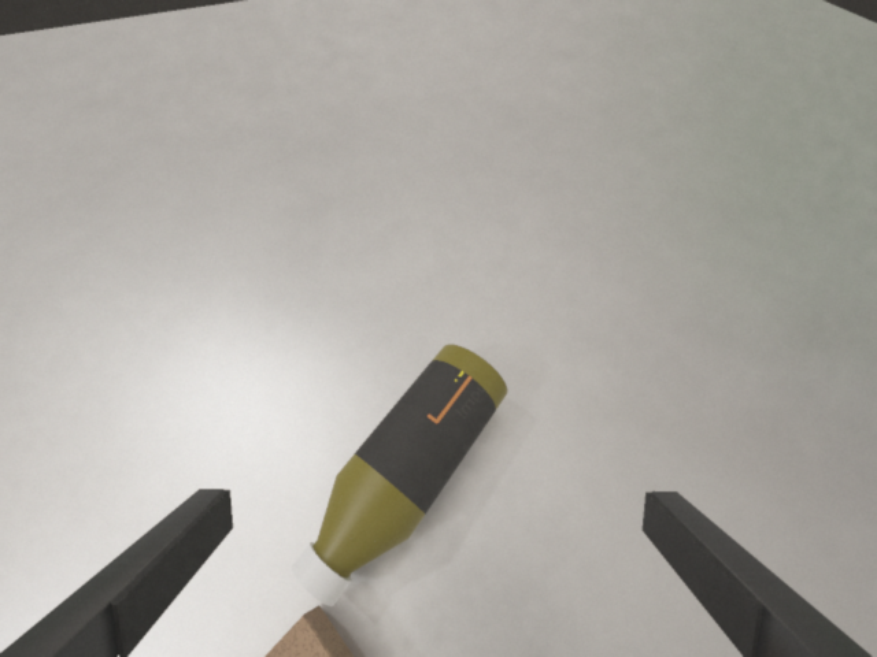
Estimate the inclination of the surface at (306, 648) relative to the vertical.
About 90°
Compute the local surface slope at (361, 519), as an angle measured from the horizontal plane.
About 27°
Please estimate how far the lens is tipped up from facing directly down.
About 30°
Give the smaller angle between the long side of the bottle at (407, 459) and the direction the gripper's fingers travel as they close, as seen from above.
About 54°
